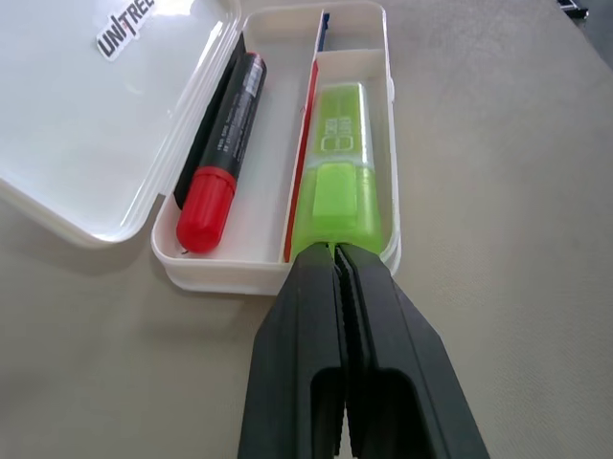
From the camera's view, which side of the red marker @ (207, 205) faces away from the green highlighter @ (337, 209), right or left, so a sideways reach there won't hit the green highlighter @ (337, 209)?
left
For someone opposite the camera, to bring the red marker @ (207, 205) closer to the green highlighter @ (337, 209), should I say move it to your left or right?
left
